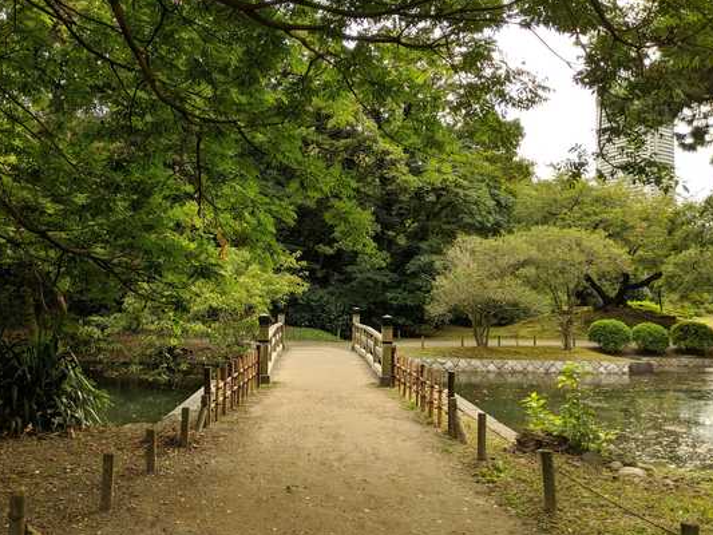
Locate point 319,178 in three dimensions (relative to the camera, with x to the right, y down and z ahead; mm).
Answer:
(-367, -863, 5922)

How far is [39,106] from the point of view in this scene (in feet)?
22.0

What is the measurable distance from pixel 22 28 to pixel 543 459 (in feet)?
20.9

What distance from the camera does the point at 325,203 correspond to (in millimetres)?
6760

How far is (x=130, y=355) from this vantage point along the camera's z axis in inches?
608

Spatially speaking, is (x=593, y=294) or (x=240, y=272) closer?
(x=240, y=272)

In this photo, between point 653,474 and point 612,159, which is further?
point 653,474

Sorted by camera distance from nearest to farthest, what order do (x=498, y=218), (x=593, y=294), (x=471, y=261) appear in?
(x=471, y=261) → (x=498, y=218) → (x=593, y=294)

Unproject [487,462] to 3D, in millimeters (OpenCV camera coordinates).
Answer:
(1526, 2278, 7331)

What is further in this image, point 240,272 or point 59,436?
point 240,272

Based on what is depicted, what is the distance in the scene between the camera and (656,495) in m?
6.59

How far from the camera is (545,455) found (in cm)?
571

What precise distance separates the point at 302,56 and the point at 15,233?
12.9 feet

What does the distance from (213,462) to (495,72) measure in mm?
5138

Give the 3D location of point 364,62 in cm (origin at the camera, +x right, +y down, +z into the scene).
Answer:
(6, -163, 485)

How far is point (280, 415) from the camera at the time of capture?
392 inches

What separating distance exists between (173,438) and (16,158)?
3.89 m

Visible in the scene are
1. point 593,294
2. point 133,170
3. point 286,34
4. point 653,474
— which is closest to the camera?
point 286,34

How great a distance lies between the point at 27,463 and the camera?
670 cm

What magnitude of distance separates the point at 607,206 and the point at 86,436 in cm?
2860

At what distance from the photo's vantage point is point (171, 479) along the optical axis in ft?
20.5

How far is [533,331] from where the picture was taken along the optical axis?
32.6 metres

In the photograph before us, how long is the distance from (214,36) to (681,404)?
1460 cm
